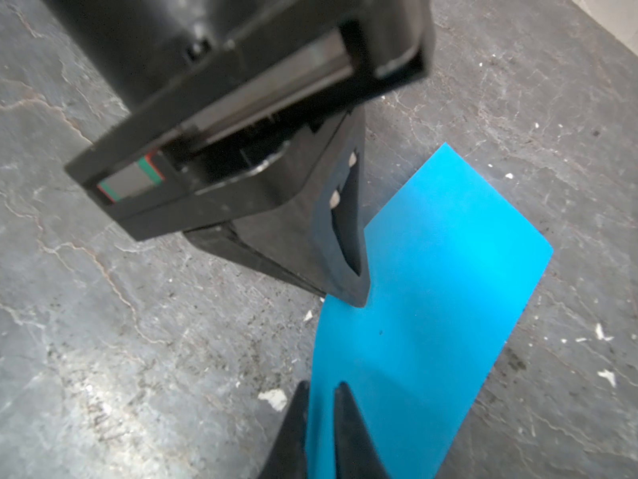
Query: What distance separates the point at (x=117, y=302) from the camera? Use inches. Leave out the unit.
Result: 5.1
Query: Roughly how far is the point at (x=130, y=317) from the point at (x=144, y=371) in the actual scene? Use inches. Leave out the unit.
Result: 1.0
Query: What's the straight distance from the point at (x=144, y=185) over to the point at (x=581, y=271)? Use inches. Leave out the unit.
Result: 10.1
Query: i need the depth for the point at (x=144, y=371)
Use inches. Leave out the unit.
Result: 4.8
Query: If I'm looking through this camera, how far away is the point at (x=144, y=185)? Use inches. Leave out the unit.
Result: 2.6
